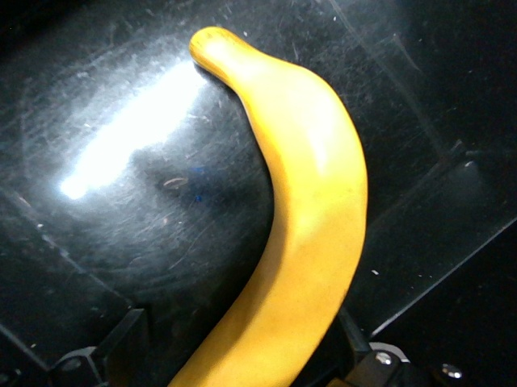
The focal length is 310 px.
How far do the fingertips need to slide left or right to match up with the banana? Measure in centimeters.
I'd say 1.7 centimeters to the right.
